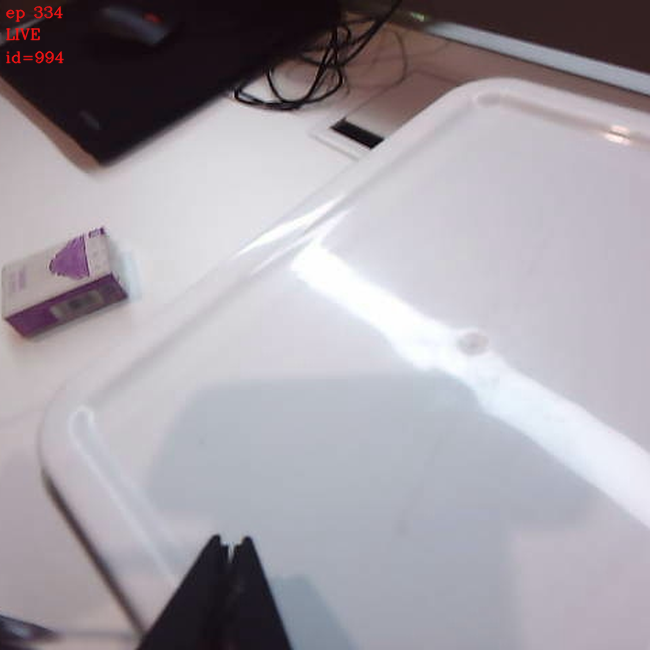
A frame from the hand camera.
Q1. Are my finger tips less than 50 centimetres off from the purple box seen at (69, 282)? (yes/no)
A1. yes

